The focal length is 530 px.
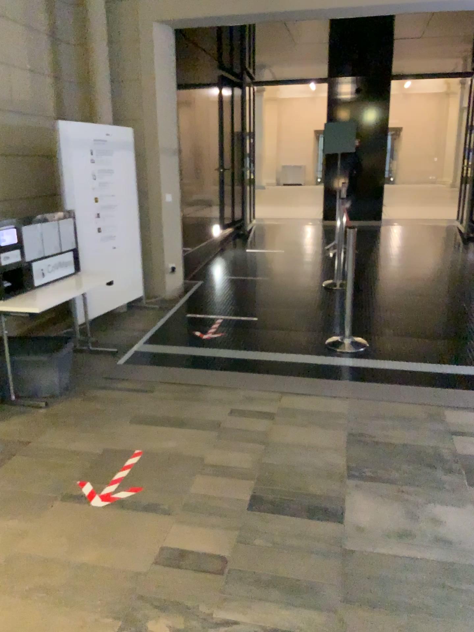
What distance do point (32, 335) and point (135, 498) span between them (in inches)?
72.3

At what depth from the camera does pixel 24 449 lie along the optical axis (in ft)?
9.88

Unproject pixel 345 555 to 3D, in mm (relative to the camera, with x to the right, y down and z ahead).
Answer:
(451, 1015, 2178)

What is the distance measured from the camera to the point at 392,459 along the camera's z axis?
9.42ft

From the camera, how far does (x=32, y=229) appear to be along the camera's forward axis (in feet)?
12.5

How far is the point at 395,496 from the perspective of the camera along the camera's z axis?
2555mm

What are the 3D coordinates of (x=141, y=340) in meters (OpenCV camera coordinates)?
(-0.84, 0.28, 4.69)

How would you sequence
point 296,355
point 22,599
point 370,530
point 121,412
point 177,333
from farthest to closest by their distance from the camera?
point 177,333
point 296,355
point 121,412
point 370,530
point 22,599

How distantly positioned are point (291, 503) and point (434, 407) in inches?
56.3

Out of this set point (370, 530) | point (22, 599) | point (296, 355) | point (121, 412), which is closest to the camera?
point (22, 599)

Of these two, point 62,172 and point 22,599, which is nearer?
point 22,599

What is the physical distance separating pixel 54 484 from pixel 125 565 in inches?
29.2

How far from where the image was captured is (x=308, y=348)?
15.0 ft

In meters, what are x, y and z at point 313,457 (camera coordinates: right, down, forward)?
(0.43, 0.81, 2.91)

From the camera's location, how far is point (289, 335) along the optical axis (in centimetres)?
488

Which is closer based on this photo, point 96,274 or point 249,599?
point 249,599

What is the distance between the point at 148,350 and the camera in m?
4.49

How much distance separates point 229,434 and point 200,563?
1062mm

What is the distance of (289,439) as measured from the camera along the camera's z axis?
310cm

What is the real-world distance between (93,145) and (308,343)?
8.57 ft

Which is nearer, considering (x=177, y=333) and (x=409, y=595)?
(x=409, y=595)

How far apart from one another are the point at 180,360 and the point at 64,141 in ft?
6.95

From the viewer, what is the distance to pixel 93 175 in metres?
4.77
